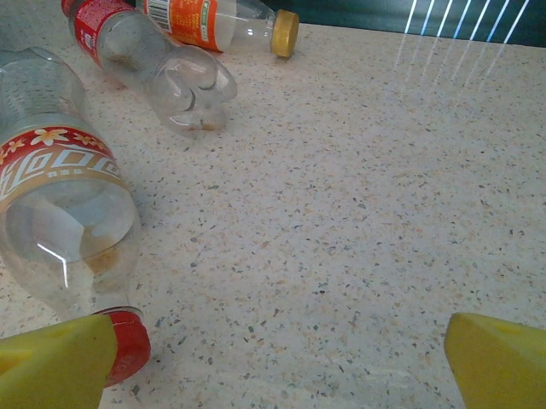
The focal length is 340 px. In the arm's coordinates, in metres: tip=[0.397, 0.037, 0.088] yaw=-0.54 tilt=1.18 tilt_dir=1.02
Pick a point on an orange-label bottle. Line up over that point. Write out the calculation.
Orange-label bottle: at (222, 21)
Going straight down, the gripper lands at: (273, 395)
Offset right in the image ≈ -0.051 m
Offset up in the image ≈ 0.312 m
Image right, in the arm's axes = (cos(yaw), sin(yaw)) = (cos(-0.54), sin(-0.54)) = (0.858, -0.514)
Image up, in the arm's axes = (-sin(yaw), cos(yaw)) = (0.514, 0.858)
Move = offset right × image right + offset up × image up = -0.051 × (0.858, -0.514) + 0.312 × (0.514, 0.858) = (0.117, 0.294) m
Target = tip + move = (0.397, 0.037) + (0.117, 0.294) = (0.514, 0.331) m
Length of the move = √(0.117² + 0.294²) = 0.316 m
Lined up before the move (within 0.02 m)? 0.316 ≥ 0.02, so no
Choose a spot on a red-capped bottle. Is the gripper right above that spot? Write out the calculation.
Red-capped bottle: at (68, 213)
Going straight down, the gripper lands at: (273, 395)
Offset right in the image ≈ -0.094 m
Offset up in the image ≈ 0.062 m
Image right, in the arm's axes = (cos(yaw), sin(yaw)) = (cos(-0.54), sin(-0.54)) = (0.858, -0.514)
Image up, in the arm's axes = (-sin(yaw), cos(yaw)) = (0.514, 0.858)
Move = offset right × image right + offset up × image up = -0.094 × (0.858, -0.514) + 0.062 × (0.514, 0.858) = (-0.049, 0.102) m
Target = tip + move = (0.397, 0.037) + (-0.049, 0.102) = (0.348, 0.139) m
Length of the move = √((-0.049)² + 0.102²) = 0.113 m
Lined up (within 0.02 m)? 0.113 ≥ 0.02, so no
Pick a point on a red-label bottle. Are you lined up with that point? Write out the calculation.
Red-label bottle: at (153, 60)
Going straight down, the gripper lands at: (273, 395)
Offset right in the image ≈ -0.090 m
Offset up in the image ≈ 0.208 m
Image right, in the arm's axes = (cos(yaw), sin(yaw)) = (cos(-0.54), sin(-0.54)) = (0.858, -0.514)
Image up, in the arm's axes = (-sin(yaw), cos(yaw)) = (0.514, 0.858)
Move = offset right × image right + offset up × image up = -0.090 × (0.858, -0.514) + 0.208 × (0.514, 0.858) = (0.030, 0.225) m
Target = tip + move = (0.397, 0.037) + (0.030, 0.225) = (0.427, 0.262) m
Length of the move = √(0.030² + 0.225²) = 0.227 m
Lined up (within 0.02 m)? 0.227 ≥ 0.02, so no
